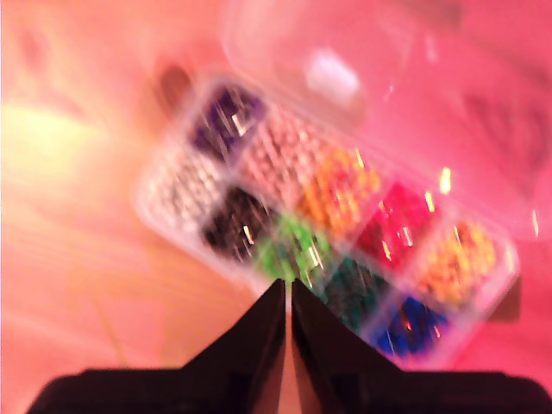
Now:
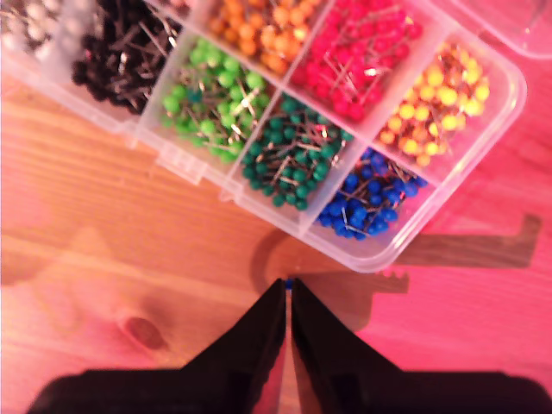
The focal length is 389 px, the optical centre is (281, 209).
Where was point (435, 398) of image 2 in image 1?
on the gripper
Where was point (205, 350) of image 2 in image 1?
on the gripper
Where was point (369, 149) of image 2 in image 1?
[409, 297]
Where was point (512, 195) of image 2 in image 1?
[532, 338]
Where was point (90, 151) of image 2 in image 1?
[202, 290]
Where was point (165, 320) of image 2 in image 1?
out of view
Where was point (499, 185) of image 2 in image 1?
[519, 330]
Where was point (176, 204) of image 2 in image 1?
hidden
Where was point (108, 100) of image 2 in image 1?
[224, 257]
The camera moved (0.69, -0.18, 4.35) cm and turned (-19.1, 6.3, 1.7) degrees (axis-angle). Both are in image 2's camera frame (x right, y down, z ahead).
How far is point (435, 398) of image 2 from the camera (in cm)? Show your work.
Same point in image 1: it moves with the camera, so can't triangulate
Depth ~ 5.2 cm
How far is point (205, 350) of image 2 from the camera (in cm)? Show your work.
Same point in image 1: it moves with the camera, so can't triangulate
Depth ~ 8.6 cm
